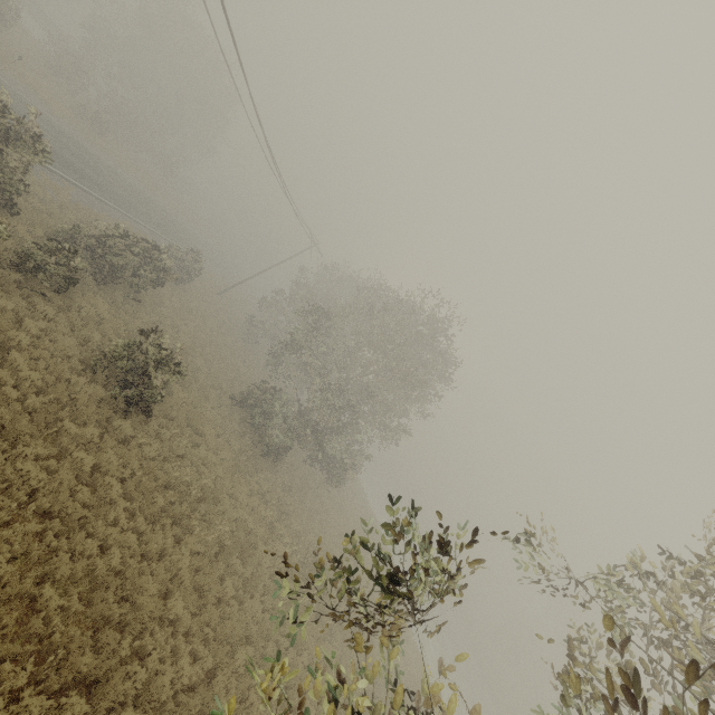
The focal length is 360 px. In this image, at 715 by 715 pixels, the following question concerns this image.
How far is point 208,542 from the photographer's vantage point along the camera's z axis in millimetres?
12391

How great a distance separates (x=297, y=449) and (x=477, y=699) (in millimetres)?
29893

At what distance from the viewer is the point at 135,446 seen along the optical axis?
40.8 ft

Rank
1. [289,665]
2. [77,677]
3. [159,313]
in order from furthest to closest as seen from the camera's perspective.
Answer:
[159,313], [289,665], [77,677]

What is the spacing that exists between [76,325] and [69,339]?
47.5 inches

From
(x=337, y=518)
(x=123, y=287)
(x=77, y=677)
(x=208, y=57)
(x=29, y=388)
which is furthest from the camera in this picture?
(x=208, y=57)

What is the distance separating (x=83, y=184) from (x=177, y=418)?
17.8m

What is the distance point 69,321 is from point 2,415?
18.7 feet

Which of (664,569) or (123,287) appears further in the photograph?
(123,287)

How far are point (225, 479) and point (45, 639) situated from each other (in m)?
9.07

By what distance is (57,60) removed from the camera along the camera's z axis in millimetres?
31625

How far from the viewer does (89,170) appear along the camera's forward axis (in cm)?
2516

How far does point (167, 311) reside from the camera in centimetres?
2180

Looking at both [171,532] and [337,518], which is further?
[337,518]

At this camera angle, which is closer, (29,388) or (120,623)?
(120,623)

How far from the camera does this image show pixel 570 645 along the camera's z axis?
5281mm

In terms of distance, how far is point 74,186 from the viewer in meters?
21.6

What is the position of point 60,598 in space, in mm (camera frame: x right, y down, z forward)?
(-6430, 5219, 7750)

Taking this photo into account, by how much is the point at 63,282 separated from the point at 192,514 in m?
9.79

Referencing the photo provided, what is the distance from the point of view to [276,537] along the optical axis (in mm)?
16609
